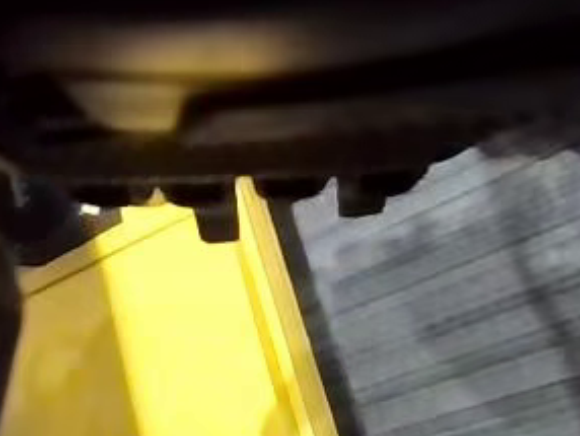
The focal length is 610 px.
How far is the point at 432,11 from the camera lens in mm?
60

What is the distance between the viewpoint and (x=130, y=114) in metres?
0.064

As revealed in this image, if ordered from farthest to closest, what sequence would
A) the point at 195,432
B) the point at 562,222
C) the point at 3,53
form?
1. the point at 562,222
2. the point at 195,432
3. the point at 3,53

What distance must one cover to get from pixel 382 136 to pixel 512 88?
0.013 meters

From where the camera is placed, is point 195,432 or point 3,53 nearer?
point 3,53

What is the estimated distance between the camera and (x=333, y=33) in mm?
61

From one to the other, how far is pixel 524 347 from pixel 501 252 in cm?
9.7

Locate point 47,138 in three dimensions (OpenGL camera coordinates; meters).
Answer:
(-0.026, 0.009, -0.064)

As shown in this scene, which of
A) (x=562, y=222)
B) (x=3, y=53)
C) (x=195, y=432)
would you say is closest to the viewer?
(x=3, y=53)

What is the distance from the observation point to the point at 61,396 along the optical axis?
0.480m

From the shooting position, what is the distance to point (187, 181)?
7.4 cm

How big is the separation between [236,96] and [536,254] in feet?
2.067

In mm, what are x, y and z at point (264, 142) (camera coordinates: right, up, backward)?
(-3, 8, -71)

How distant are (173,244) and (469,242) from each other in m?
0.342

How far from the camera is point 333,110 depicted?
0.068 m

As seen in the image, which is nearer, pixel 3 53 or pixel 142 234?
pixel 3 53

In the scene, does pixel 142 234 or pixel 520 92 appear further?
pixel 142 234

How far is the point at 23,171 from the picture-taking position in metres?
0.068

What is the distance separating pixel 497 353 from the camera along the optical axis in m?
0.643

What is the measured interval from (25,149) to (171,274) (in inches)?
15.48

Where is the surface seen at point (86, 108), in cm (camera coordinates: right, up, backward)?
(-2.1, 1.1, -6.2)

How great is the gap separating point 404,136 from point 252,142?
0.017 meters

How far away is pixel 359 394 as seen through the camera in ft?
2.243
